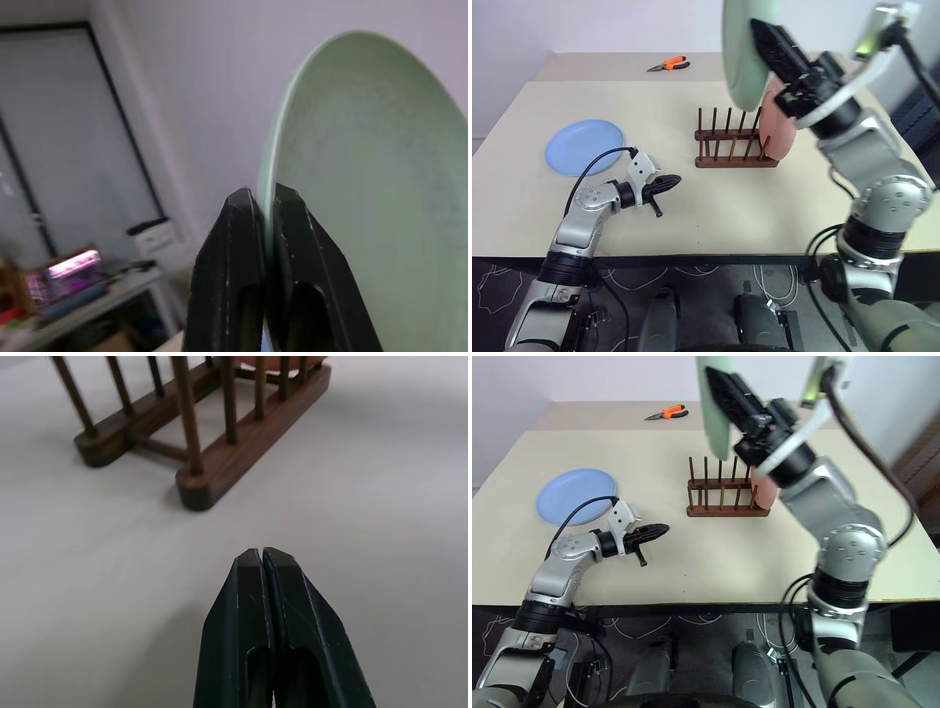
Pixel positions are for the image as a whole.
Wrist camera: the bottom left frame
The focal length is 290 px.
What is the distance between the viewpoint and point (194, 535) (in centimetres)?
16.2

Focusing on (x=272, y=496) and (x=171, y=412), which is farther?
(x=171, y=412)

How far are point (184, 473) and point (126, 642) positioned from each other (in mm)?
96

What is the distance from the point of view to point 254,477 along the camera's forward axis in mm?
196

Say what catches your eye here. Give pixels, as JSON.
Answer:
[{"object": "rack", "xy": [212, 438]}]

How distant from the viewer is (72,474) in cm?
20.9

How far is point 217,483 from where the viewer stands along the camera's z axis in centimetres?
17.3

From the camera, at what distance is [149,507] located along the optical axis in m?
0.179

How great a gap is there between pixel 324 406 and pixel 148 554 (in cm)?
20.6

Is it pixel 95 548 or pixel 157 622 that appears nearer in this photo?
pixel 157 622

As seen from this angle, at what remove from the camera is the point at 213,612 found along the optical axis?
6.9cm

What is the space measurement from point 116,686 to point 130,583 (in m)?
0.047

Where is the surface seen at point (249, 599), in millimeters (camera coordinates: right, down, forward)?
(4, 15, 69)

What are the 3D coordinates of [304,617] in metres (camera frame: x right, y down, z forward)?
(0.016, 0.019, 0.064)

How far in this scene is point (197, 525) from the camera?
0.548 ft

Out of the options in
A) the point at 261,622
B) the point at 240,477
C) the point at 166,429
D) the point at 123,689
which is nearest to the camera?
the point at 261,622

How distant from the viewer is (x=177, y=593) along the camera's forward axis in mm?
135

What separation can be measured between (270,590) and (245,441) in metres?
0.141
